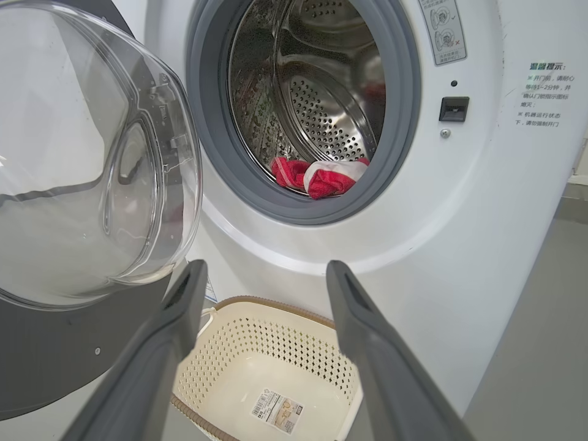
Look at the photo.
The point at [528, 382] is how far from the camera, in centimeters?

53.3 centimeters

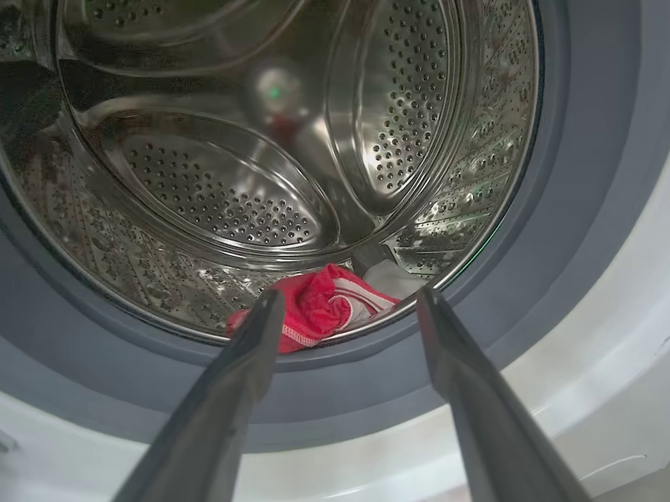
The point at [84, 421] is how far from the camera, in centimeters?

17.0 centimeters

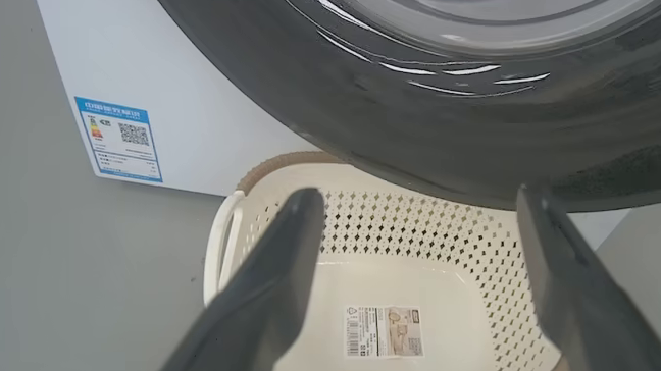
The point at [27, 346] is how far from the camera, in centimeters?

49.6 centimeters

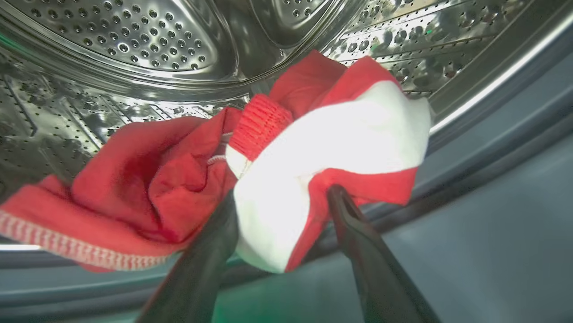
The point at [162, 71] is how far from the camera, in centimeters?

28.2 centimeters

